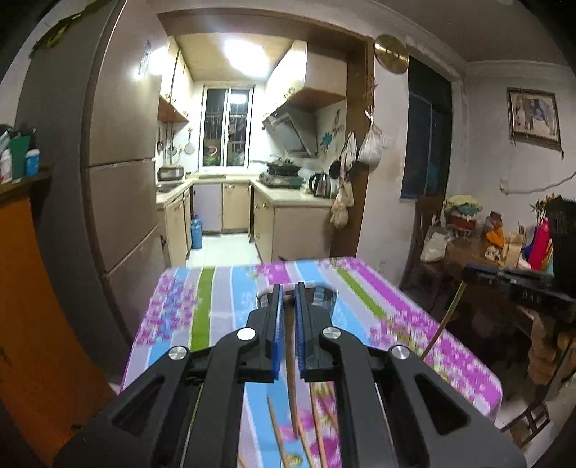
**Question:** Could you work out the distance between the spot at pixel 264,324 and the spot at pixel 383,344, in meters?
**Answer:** The estimated distance from the spot at pixel 383,344 to the spot at pixel 264,324 is 0.5 m.

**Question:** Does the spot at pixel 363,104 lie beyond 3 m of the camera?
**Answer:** no

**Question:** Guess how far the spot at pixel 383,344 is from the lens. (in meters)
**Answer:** In camera coordinates, the spot at pixel 383,344 has a depth of 0.4 m.

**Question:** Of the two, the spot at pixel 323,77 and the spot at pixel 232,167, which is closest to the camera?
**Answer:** Between the spot at pixel 323,77 and the spot at pixel 232,167, the one closer to the camera is the spot at pixel 323,77.

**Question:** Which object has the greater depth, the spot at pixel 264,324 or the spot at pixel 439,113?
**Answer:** Of the spot at pixel 264,324 and the spot at pixel 439,113, the more distant from the viewpoint is the spot at pixel 439,113.

